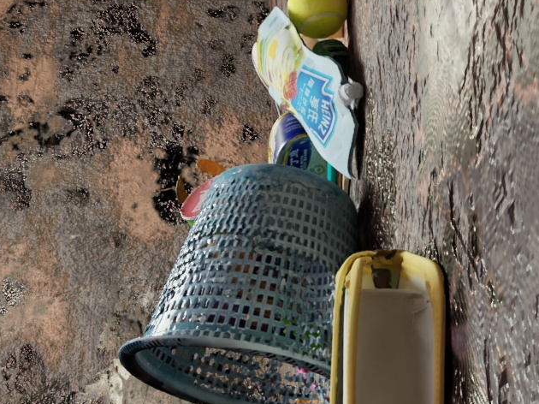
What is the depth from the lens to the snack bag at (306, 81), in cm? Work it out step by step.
Opposite edges: (275, 7), (354, 178)
Physical span across the view ≈ 19.3 cm
Span in pixels = √((354 - 275)² + (178 - 7)²) = 188 px
Focal length ≈ 790 px
Depth = focal length × physical span / span in pixels = 790 × 19.3 / 188 = 81.1 cm
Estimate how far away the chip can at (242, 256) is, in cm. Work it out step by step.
Opposite edges: (251, 164), (251, 364)
Physical span across the view ≈ 23.1 cm
Span in pixels = 364 - 164 = 200 px
Depth = focal length × physical span / span in pixels = 790 × 23.1 / 200 = 91.2 cm
